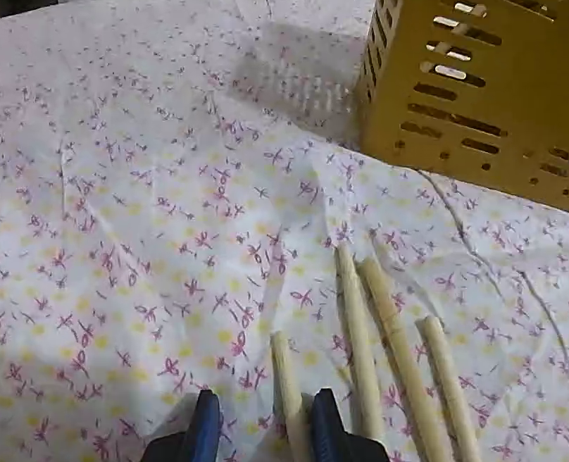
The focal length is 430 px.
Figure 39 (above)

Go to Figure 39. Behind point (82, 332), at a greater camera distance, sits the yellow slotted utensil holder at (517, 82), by 0.04 m.
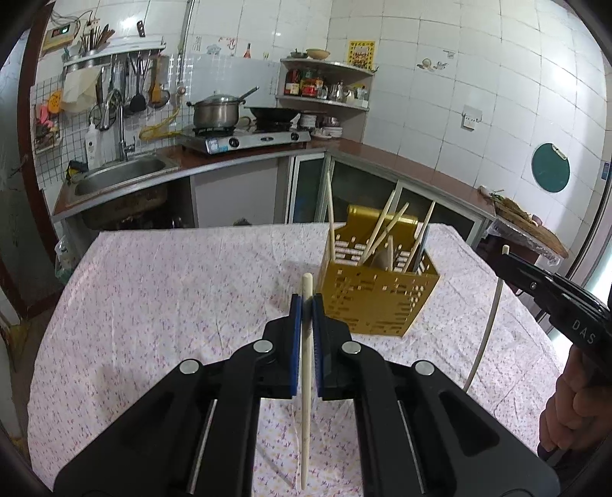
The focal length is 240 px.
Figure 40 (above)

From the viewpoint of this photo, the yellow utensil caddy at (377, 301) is 0.30 m away.
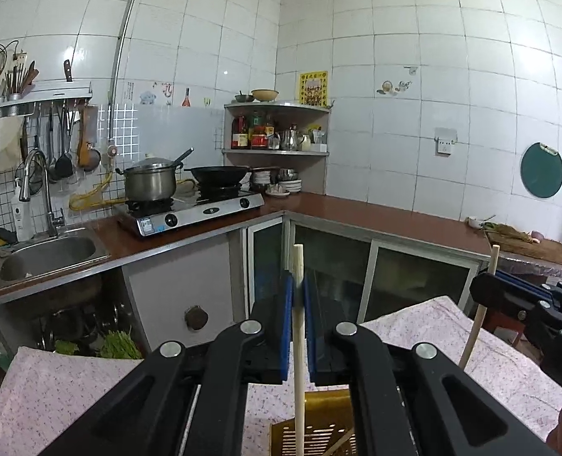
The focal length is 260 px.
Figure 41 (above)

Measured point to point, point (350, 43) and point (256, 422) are 2.10 m apart.
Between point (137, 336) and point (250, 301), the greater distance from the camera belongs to point (250, 301).
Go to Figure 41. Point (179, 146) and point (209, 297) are 0.91 m apart.
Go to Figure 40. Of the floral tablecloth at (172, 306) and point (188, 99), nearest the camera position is the floral tablecloth at (172, 306).
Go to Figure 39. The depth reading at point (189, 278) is 0.15 m.
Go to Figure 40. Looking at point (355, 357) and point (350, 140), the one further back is point (350, 140).
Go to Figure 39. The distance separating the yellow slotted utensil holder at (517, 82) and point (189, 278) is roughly 0.16 m.
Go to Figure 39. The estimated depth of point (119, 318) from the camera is 0.13 m.
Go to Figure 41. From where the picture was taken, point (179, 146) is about 1.45 m away.
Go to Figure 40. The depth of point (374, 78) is 1.54 m.
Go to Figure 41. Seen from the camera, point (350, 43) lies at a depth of 1.48 m.
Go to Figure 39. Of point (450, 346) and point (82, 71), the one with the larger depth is point (82, 71).
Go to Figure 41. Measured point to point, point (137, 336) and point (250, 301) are 0.66 m apart.
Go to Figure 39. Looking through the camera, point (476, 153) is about 0.19 m away.
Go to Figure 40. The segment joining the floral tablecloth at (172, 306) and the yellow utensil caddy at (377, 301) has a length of 0.31 m.
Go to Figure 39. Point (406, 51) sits 0.16 m from the camera.
